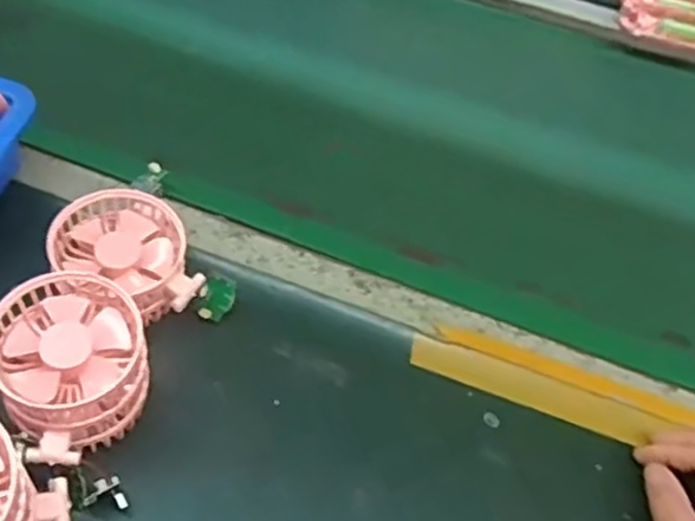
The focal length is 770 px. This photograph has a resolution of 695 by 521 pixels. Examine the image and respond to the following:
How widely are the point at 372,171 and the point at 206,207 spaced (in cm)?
17.0

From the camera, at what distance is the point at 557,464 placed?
51.1 cm

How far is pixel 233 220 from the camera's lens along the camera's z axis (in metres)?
0.59

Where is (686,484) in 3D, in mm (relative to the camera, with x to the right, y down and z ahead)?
(193, 131, 484)

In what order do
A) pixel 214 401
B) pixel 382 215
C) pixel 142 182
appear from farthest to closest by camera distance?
pixel 382 215, pixel 142 182, pixel 214 401

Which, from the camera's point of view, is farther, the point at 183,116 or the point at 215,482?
the point at 183,116

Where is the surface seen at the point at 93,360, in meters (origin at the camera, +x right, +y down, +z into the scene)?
(-0.148, 0.059, 0.430)

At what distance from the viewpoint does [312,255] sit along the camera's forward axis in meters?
0.58

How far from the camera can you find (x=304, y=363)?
1.717ft

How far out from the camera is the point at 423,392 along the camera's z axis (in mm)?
525

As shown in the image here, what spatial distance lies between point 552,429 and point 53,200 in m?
0.39

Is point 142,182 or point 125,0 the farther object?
point 125,0

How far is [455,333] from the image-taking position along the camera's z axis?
55.8 centimetres

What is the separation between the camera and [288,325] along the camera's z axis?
1.758 ft

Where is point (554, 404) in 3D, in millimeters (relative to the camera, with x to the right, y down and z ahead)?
(133, 96, 537)

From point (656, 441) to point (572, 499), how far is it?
0.223 feet

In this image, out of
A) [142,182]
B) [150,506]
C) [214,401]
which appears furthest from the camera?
[142,182]

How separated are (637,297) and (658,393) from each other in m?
0.09

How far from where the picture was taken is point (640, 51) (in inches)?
31.48

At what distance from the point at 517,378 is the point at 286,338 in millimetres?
158

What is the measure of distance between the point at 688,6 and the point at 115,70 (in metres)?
0.57

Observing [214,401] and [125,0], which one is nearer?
[214,401]

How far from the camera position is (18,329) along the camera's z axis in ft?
1.43
